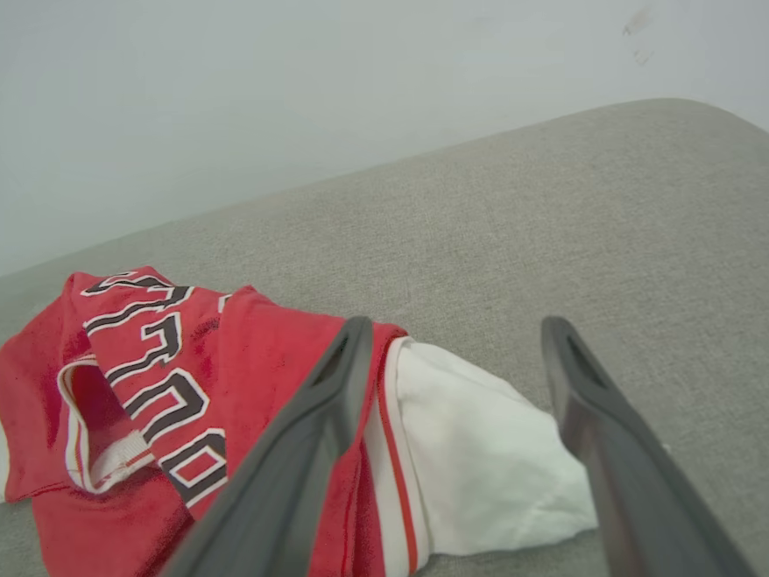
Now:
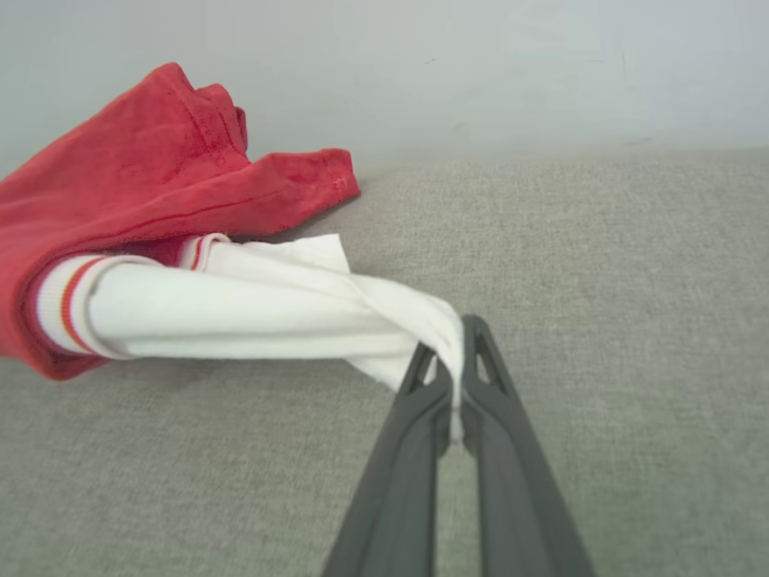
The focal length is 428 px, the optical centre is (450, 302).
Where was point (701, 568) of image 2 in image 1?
[574, 218]
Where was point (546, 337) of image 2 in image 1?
[496, 179]
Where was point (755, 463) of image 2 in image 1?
[594, 190]
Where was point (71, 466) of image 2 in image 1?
[280, 268]
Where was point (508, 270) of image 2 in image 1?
[473, 166]
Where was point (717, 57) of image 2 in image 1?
[580, 76]
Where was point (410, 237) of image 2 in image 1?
[420, 169]
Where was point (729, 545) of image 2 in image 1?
[585, 211]
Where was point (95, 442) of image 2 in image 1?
[289, 259]
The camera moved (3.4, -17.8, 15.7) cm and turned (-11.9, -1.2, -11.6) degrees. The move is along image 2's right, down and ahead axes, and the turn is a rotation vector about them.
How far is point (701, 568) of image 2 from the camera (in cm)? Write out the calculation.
Match in image 1: (574, 218)
Lens distortion: too large to triangulate
Depth ≈ 12.3 cm
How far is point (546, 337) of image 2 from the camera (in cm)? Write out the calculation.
Match in image 1: (496, 179)
Lens distortion: small
Corrected for the turn = (496, 179) rotated by (11.9, 1.2, 11.6) degrees = (545, 89)
Shift in y = 89 - 337 = -248 px
Pixels from centre = 89 - 302 = -213 px
Depth = (focal length × move down - pixels from centre × move ahead) / shift = (428 × (-17.8) - (-213) × 15.7) / (-248) = (-7618.4 - (-3344.1)) / (-248) = -4274.3 / (-248) = 17.2 cm
